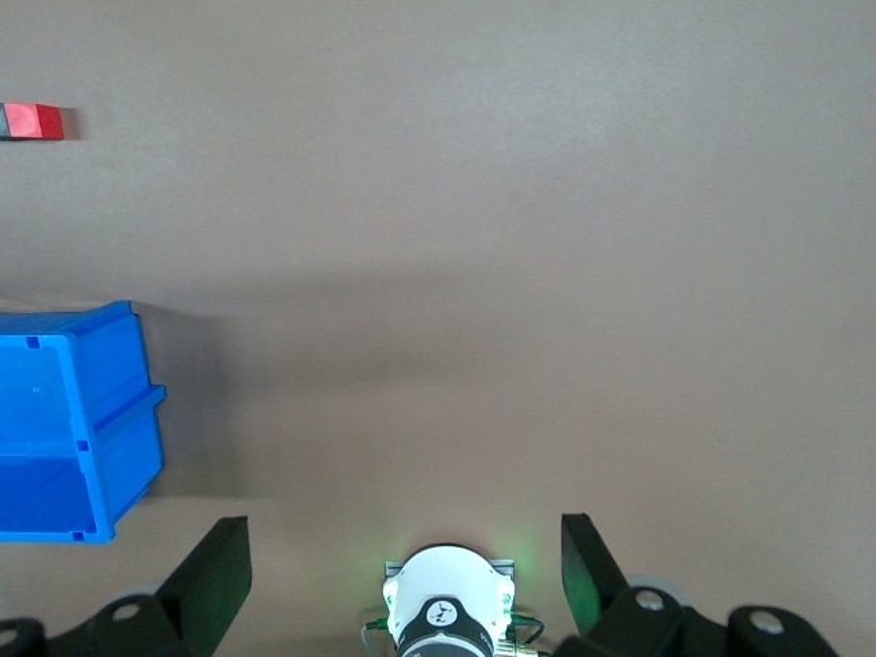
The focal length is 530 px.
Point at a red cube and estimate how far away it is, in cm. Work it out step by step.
Pixel: (32, 119)
Endpoints: (33, 103), (33, 138)
Size in pixels = 138 - 103 = 35 px
True size: about 3.8 cm
Depth = focal length * true size / size in pixels = 530 * 3.8 / 35 = 57.5 cm
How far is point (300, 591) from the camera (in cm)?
79.1
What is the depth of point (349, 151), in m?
0.605
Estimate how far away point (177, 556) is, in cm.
78.4
